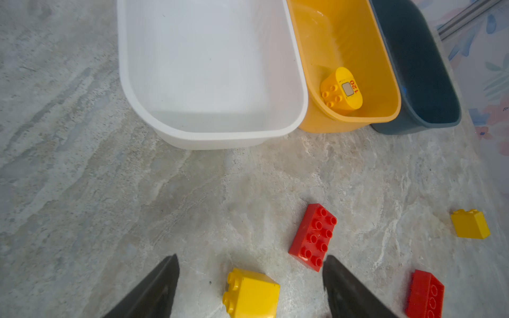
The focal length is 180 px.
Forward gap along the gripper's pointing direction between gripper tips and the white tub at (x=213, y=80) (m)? 0.179 m.
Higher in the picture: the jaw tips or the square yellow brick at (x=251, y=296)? The jaw tips.
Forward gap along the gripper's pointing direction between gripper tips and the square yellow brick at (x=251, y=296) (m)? 0.028 m.
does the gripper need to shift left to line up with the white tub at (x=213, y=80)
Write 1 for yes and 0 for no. 1
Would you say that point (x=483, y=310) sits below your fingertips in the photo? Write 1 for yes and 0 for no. 1.
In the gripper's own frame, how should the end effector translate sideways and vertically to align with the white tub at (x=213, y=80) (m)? 0.043 m left, then 0.075 m up.
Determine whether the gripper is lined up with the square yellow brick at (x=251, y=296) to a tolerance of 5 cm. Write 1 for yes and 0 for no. 0
